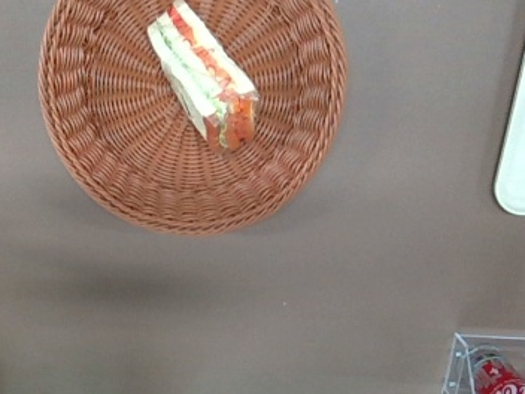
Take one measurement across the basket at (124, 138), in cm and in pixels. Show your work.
True size ≈ 28.9 cm
Opposite edges: (39, 74), (345, 74)
Size in pixels = 345 - 39 = 306 px
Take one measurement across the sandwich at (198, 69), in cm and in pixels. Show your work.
True size ≈ 15.1 cm
Opposite edges: (162, 14), (247, 141)
Size in pixels = √((247 - 162)² + (141 - 14)²) = 153 px
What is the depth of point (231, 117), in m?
0.49
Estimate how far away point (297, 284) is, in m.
0.67
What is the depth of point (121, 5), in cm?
57.0
